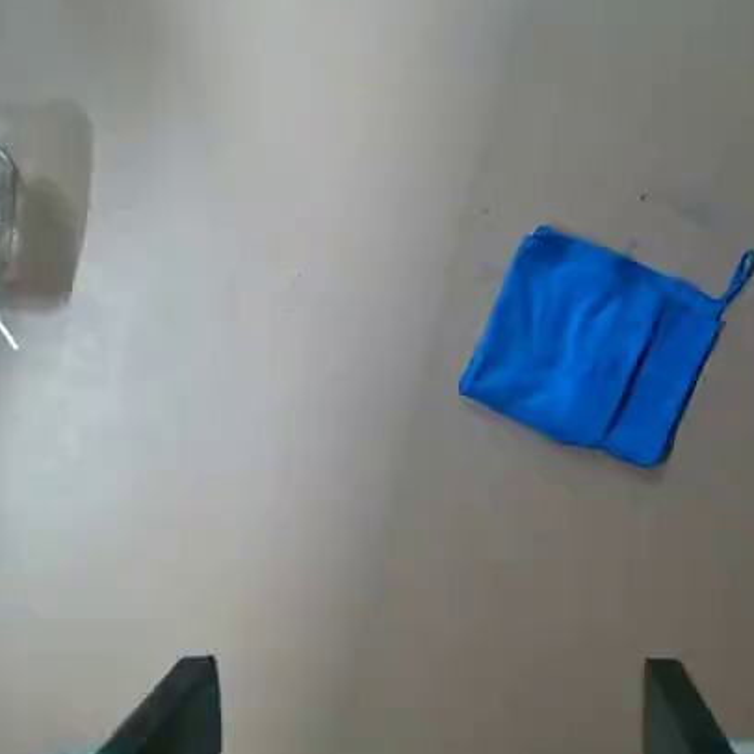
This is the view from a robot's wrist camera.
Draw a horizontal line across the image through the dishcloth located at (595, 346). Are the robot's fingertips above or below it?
Below
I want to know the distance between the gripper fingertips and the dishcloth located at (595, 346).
Around 17.1in
